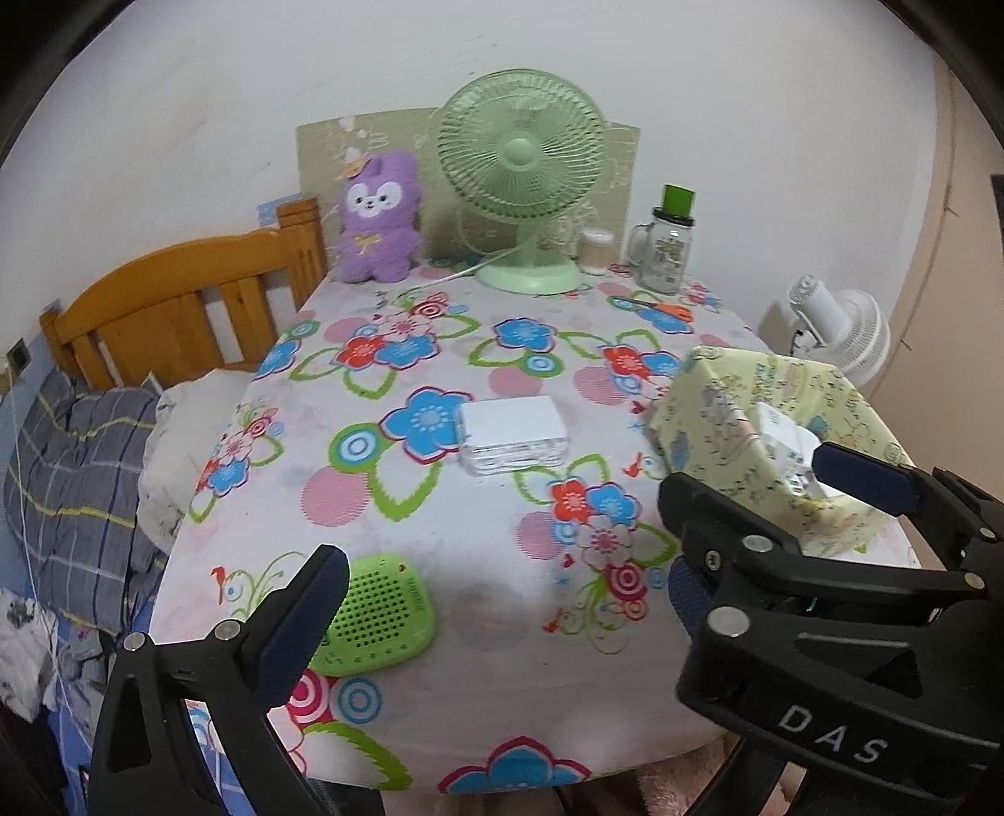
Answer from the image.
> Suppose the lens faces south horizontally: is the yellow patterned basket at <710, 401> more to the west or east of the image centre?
west
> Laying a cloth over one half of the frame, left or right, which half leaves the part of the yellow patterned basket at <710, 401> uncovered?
left
